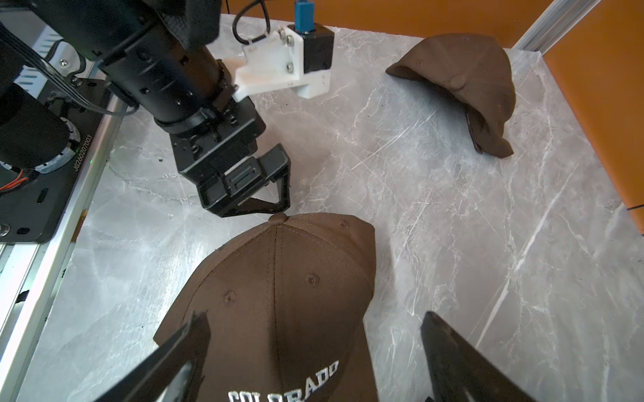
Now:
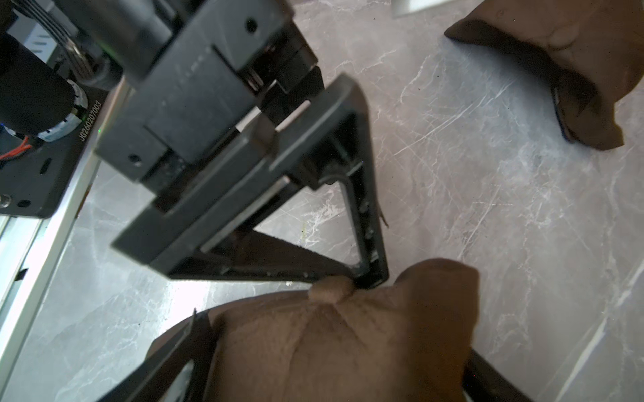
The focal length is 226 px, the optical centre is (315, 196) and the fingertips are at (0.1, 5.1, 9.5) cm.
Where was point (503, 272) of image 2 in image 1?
[436, 254]
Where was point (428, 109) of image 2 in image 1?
[376, 131]
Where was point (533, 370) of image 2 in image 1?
[460, 324]
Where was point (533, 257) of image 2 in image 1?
[457, 240]
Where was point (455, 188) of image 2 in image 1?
[399, 192]
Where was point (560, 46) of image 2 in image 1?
[456, 88]
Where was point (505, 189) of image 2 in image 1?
[435, 191]
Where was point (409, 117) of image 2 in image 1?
[362, 139]
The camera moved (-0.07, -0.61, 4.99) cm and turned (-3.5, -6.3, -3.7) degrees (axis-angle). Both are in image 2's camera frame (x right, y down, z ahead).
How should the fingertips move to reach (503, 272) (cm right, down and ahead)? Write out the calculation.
In image 1: (436, 254)
Lens distortion: small
Without the rotation = (436, 254) rotated by (3.5, 6.3, 3.7) degrees = (464, 252)
Parallax in x = 464 - 503 = -39 px
Pixels from centre = 464 - 315 = 149 px
Depth = (focal length · move right - pixels from centre · move ahead) / parallax = (226 · (-0.07) - 149 · 4.99) / (-39) = (-15.82 - 743.51) / (-39) = -759.33 / (-39) = 19.5 cm
Right of the camera ≈ 16.3 cm
Down from the camera ≈ 6.1 cm
Offset = (right, down, depth) - fingertips = (16.3, 6.1, 19.5) - (0.1, 5.1, 9.5) = (16.2, 1.0, 10.0) cm
Would the fingertips close on that exact spot? no
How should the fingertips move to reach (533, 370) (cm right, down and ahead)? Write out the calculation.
In image 1: (460, 324)
Lens distortion: small
Without the rotation = (460, 324) rotated by (3.5, 6.3, 3.7) degrees = (483, 326)
Parallax in x = 483 - 533 = -50 px
Pixels from centre = 483 - 315 = 168 px
Depth = (focal length · move right - pixels from centre · move ahead) / parallax = (226 · (-0.07) - 168 · 4.99) / (-50) = (-15.82 - 838.32) / (-50) = -854.14 / (-50) = 17.1 cm
Right of the camera ≈ 16.5 cm
Down from the camera ≈ 12.3 cm
Offset = (right, down, depth) - fingertips = (16.5, 12.3, 17.1) - (0.1, 5.1, 9.5) = (16.4, 7.2, 7.6) cm
Would the fingertips close on that exact spot? no
